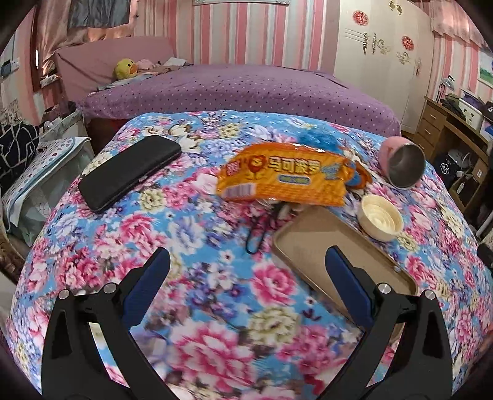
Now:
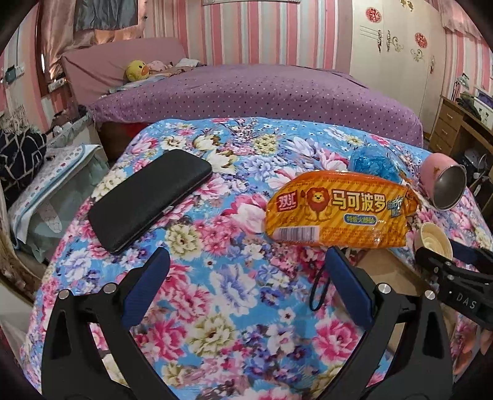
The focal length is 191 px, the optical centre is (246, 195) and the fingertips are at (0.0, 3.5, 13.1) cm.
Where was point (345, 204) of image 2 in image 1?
[280, 167]
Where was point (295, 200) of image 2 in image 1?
[239, 166]
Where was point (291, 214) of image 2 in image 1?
[235, 176]
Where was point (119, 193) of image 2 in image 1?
[105, 167]
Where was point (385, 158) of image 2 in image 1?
[326, 135]
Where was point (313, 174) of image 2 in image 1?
[255, 145]
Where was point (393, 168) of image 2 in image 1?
[333, 142]
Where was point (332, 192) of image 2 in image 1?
[269, 158]
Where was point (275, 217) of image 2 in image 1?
[224, 180]
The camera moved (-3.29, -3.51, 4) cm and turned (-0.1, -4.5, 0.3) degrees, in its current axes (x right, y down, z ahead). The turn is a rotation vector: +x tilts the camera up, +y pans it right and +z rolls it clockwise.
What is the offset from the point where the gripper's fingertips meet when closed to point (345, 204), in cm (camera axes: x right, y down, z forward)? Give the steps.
In image 1: (280, 167)
Lens distortion: too large to triangulate
Estimated depth ≈ 13.9 cm
Right of the camera ≈ 8.0 cm
Down from the camera ≈ 0.7 cm
Offset = (right, down, depth) − fingertips = (8.0, 0.7, 13.9) − (0.0, 3.5, 13.1) = (8.0, -2.8, 0.8) cm
Between the fingers? no
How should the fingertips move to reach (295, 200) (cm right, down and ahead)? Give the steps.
In image 1: (239, 166)
Lens distortion: small
Without the rotation = (239, 166) rotated by (0.1, 4.5, -0.3) degrees = (254, 166)
Shift in x = 254 − 295 = -41 px
Pixels from centre = 254 − 246 = 8 px
Depth = (focal length × move right − pixels from centre × move ahead) / shift = (191 × (-3.29) − 8 × 4) / (-41) = (-628.39 − 32) / (-41) = -660.39 / (-41) = 16.1 cm
Right of the camera = (x − centre x) × depth / focal length = (295 − 246) × 16.1 / 191 = 4.1 cm
Down from the camera = (y − centre y) × depth / focal length = (200 − 195) × 16.1 / 191 = 0.4 cm
Offset = (right, down, depth) − fingertips = (4.1, 0.4, 16.1) − (0.0, 3.5, 13.1) = (4.1, -3.1, 3.0) cm
Between the fingers? no
